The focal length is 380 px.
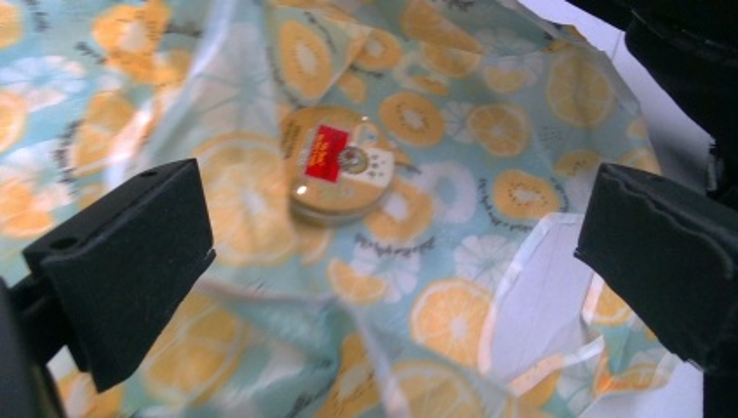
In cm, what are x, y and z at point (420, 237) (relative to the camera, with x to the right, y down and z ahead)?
(3.0, 1.7, 22.3)

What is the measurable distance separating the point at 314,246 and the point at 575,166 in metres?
0.191

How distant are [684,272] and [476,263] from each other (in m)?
0.161

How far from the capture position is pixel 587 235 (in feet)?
0.282

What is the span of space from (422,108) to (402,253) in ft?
0.382

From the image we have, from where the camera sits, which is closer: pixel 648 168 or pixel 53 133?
pixel 53 133

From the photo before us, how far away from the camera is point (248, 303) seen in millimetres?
172

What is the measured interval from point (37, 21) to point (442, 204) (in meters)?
0.269

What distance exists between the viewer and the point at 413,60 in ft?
0.974

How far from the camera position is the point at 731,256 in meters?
0.056

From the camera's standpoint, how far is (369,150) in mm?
217

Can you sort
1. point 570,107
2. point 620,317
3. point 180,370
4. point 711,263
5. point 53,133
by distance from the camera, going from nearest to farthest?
point 711,263 < point 180,370 < point 53,133 < point 620,317 < point 570,107

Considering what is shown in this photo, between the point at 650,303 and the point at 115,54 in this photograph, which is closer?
the point at 650,303

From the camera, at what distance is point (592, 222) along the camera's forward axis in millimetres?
84

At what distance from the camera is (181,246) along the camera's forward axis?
76mm

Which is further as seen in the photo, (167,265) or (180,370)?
(180,370)

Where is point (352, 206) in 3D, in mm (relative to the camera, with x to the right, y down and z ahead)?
(-9, -1, 201)

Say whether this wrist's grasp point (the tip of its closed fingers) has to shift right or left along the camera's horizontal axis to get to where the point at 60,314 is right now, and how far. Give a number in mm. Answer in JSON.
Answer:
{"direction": "left", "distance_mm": 50}

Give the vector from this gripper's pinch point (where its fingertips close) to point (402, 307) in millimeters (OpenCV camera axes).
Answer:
(13, 57, 94)

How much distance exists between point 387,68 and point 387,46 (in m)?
0.025

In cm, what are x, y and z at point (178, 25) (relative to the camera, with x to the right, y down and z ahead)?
(-13.0, -12.6, 25.6)

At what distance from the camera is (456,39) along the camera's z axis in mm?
202

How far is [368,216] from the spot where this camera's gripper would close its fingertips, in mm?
115

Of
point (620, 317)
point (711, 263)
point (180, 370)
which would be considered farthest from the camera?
point (620, 317)

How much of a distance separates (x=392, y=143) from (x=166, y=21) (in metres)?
0.175

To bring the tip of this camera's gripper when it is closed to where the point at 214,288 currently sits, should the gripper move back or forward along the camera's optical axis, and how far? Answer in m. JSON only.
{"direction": "forward", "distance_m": 0.062}

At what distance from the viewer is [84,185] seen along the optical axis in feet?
0.627
